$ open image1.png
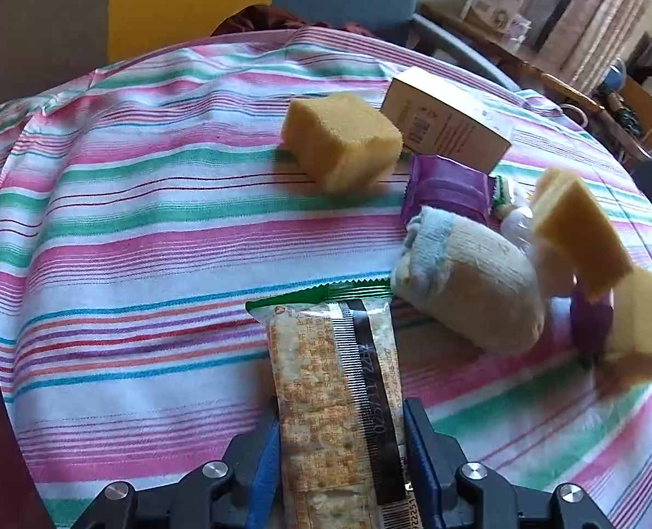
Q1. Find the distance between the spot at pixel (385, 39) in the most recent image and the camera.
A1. Roughly 75.1 cm.

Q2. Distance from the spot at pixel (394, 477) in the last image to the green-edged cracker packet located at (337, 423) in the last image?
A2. Roughly 2.6 cm.

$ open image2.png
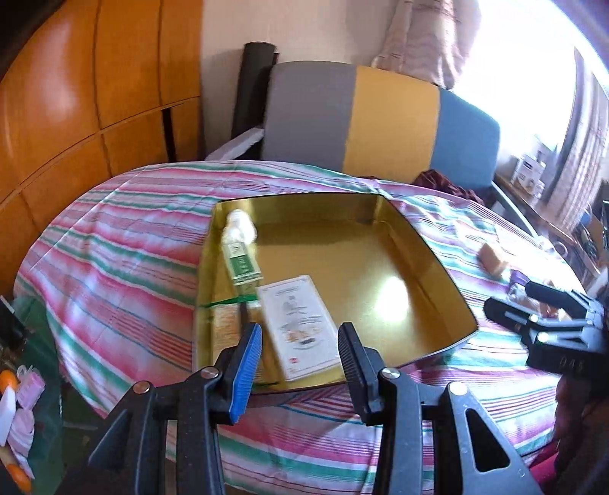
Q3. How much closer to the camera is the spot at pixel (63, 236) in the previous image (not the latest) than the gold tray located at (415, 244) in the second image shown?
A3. 16.1 cm.

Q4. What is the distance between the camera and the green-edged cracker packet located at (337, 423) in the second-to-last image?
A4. Roughly 9.7 cm.

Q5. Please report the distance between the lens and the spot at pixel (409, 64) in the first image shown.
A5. Roughly 36.0 cm.

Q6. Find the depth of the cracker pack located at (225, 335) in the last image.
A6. Roughly 20.7 cm.

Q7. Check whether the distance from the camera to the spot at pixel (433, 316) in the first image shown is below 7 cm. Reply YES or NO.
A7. NO.

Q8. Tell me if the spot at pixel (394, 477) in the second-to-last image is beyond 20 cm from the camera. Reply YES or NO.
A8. NO.

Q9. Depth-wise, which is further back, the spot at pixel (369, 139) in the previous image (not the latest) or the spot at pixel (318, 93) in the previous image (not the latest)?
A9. The spot at pixel (318, 93) in the previous image (not the latest).

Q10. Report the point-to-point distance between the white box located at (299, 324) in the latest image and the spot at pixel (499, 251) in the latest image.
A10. Roughly 43.0 cm.

